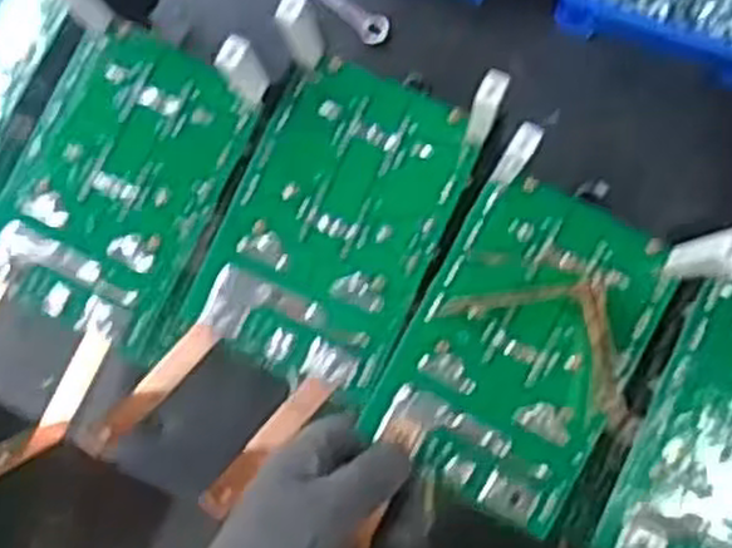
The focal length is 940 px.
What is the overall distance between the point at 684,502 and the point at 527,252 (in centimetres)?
14.9

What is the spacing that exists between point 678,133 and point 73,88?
0.389m

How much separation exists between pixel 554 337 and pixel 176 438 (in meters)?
0.278

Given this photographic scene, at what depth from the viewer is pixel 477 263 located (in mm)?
505

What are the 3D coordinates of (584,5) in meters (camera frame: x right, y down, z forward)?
(0.137, -0.170, 0.593)

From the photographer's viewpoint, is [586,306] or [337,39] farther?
[337,39]

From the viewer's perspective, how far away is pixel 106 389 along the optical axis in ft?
1.676

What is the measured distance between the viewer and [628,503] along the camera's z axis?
0.499 metres

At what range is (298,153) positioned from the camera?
511 millimetres

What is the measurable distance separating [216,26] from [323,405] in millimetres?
293

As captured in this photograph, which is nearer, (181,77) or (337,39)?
(181,77)

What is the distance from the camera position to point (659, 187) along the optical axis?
0.631 meters

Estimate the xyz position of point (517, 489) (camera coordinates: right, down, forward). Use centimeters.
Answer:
(7.7, 11.1, 49.5)

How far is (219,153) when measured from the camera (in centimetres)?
51.2

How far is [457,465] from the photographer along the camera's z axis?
0.502 meters

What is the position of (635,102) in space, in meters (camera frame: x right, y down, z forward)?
(0.179, -0.115, 0.632)

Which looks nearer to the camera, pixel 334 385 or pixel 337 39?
pixel 334 385

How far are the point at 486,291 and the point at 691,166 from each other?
21.4 centimetres

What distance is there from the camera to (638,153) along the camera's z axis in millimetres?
632

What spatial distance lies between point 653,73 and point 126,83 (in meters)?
0.348

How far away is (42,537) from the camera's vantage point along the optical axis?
1.386m
